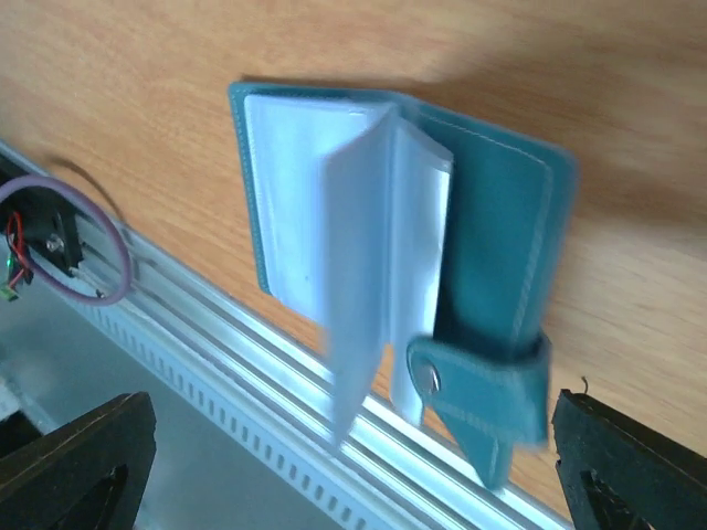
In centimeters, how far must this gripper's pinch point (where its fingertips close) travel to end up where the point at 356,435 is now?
15.9

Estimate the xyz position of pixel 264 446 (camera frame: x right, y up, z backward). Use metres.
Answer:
(-0.061, -0.130, -0.305)

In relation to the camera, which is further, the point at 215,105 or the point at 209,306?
the point at 209,306

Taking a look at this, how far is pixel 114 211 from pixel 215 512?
31.6cm

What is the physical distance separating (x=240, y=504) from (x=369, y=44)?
0.386 m

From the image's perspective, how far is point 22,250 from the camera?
0.343m

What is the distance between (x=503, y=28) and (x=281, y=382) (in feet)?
0.696

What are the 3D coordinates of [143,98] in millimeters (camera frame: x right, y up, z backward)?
(-106, 84, -221)

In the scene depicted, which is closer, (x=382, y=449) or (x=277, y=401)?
(x=382, y=449)

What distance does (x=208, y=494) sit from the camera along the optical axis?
1.359ft

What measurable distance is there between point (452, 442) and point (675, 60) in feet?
0.555

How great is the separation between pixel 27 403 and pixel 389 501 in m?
0.693

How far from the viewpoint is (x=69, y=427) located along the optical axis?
74mm

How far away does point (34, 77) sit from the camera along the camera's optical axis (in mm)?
269

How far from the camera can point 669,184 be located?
117mm

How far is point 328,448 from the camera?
0.855 ft

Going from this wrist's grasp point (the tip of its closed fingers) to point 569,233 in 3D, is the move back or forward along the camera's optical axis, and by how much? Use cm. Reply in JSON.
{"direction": "forward", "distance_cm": 4.1}

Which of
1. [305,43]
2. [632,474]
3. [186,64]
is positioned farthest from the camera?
[186,64]

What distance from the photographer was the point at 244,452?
1.077 ft

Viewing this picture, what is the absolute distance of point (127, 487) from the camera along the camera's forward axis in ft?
0.274

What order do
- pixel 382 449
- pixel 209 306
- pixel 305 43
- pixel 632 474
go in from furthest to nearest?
pixel 209 306 > pixel 382 449 > pixel 305 43 > pixel 632 474

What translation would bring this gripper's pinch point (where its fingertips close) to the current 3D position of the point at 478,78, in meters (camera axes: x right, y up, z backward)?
(0.039, 0.090, -0.036)

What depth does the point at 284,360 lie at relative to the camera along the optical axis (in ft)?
0.814

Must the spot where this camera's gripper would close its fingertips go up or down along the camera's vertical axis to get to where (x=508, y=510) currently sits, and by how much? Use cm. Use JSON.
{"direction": "down", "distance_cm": 8.3}

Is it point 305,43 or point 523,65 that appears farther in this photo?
point 305,43

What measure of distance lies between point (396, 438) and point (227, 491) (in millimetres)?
238

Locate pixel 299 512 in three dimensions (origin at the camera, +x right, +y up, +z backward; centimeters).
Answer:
(-3.8, -18.8, -32.2)
